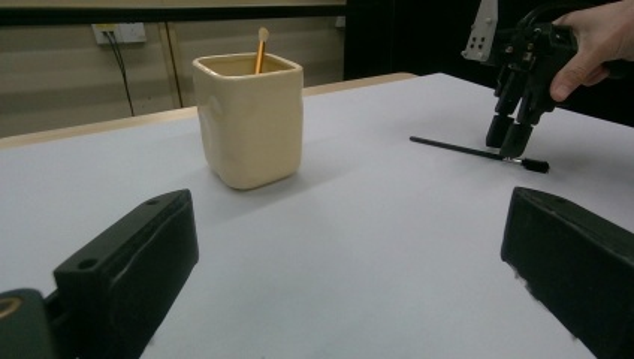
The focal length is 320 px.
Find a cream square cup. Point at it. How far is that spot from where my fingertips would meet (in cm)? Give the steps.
Where the fingertips would meet: pixel (347, 198), depth: about 11.2 cm
Cream square cup: pixel (250, 103), depth: about 26.4 cm
Forward = object depth - fingertip depth = 26.4 - 11.2 = 15.2 cm
Right of the fingertips: about -6.5 cm
Down from the fingertips: about -6.8 cm
Total distance = sqrt(forward^2 + right^2 + down^2) = sqrt(15.2^2 + (-6.5)^2 + (-6.8)^2) = 17.9 cm
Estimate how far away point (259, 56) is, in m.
0.322
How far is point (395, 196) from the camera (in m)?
0.317
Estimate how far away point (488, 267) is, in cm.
24.4
